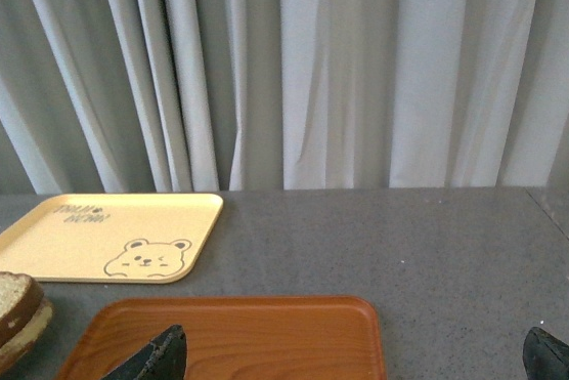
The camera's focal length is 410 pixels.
the bread at <17, 292> separation from fingertips	39.9 centimetres
